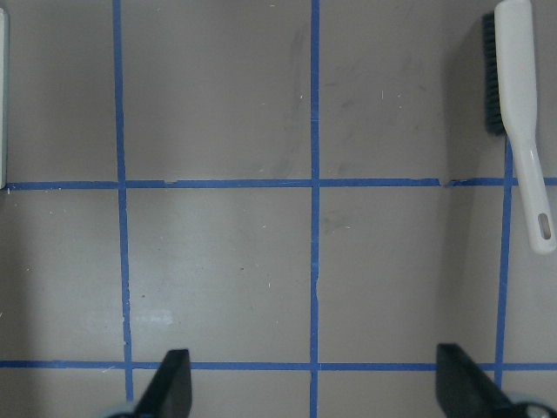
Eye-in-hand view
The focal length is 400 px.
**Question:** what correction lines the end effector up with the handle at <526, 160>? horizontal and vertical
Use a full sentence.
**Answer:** To line the gripper up with the handle at <526, 160>, it should move 9.9 inches to the right and 3.2 inches up.

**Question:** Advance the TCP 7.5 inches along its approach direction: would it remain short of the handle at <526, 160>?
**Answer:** yes

